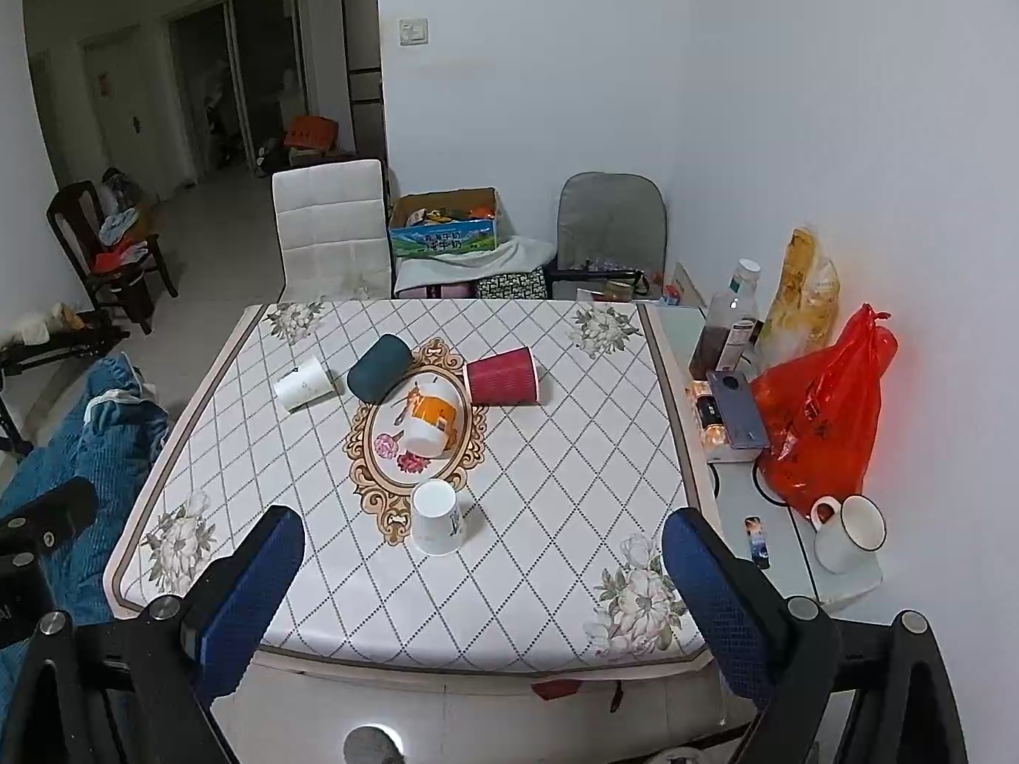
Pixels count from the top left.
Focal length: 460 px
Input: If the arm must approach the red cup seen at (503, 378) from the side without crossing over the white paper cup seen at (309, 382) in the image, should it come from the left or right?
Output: right
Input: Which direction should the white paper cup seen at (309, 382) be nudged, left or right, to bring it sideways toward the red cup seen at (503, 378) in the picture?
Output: right
